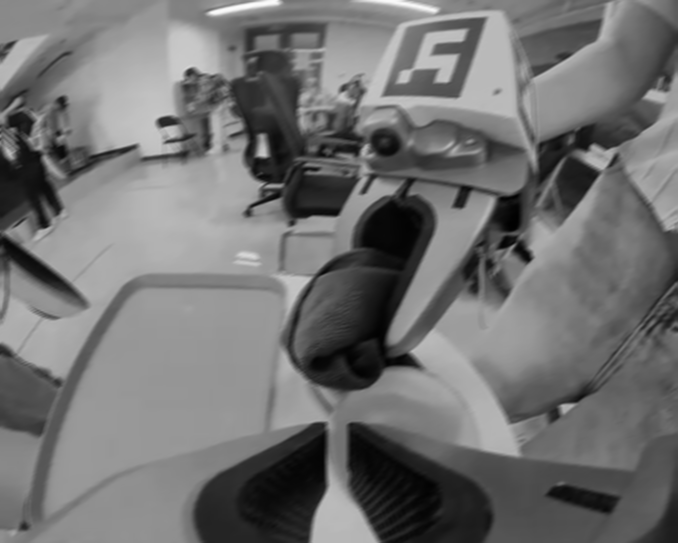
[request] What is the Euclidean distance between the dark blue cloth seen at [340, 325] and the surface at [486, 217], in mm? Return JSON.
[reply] {"estimate_mm": 85}
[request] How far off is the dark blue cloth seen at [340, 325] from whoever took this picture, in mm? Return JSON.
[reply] {"estimate_mm": 103}
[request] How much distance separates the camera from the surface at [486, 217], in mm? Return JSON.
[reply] {"estimate_mm": 96}
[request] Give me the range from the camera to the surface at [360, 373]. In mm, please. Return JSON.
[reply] {"estimate_mm": 99}
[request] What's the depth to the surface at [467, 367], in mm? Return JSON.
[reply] {"estimate_mm": 215}
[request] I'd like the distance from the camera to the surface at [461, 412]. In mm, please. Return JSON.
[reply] {"estimate_mm": 106}
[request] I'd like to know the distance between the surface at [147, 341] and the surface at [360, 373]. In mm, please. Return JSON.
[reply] {"estimate_mm": 245}
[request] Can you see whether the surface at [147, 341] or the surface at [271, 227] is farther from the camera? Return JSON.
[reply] {"estimate": "surface at [271, 227]"}
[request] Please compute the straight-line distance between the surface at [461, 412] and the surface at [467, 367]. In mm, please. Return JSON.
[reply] {"estimate_mm": 132}
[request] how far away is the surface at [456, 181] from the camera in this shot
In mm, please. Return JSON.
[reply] {"estimate_mm": 108}
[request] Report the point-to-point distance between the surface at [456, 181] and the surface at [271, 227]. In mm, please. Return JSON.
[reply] {"estimate_mm": 1704}
